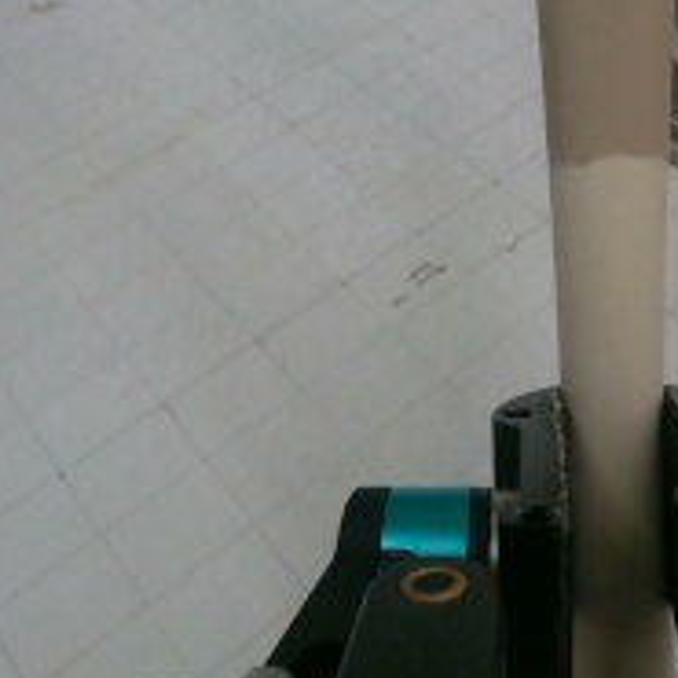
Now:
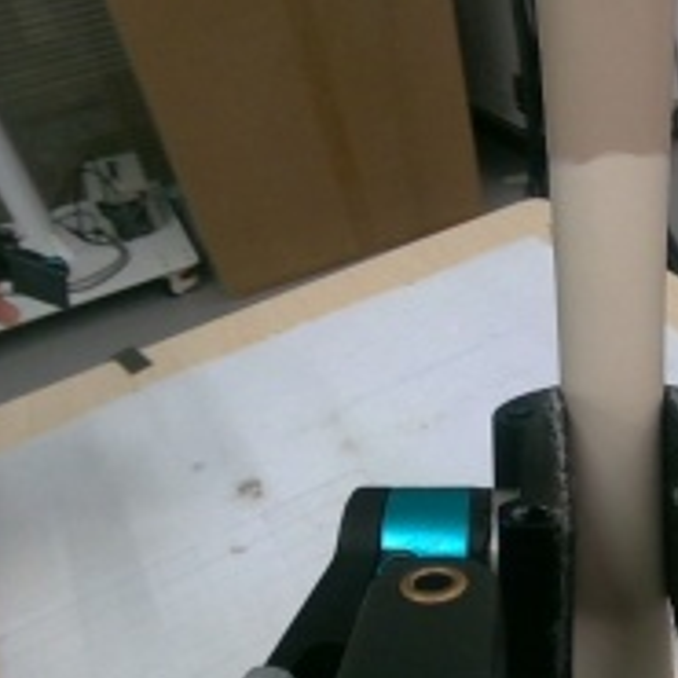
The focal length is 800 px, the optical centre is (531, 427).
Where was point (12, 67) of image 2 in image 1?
out of view
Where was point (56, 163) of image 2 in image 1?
out of view
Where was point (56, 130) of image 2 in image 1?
out of view
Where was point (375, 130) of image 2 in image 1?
out of view
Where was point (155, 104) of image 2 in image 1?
out of view
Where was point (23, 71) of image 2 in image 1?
out of view
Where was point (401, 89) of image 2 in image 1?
out of view
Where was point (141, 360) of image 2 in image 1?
out of view
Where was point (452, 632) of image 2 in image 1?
on the gripper
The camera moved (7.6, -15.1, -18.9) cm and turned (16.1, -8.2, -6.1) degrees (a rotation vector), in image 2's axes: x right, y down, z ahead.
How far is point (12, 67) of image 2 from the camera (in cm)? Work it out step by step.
Match in image 1: out of view, so can't triangulate
Depth by eye ≈ 224.6 cm
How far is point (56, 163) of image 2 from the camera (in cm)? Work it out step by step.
Match in image 1: out of view, so can't triangulate
Depth by eye ≈ 240.3 cm
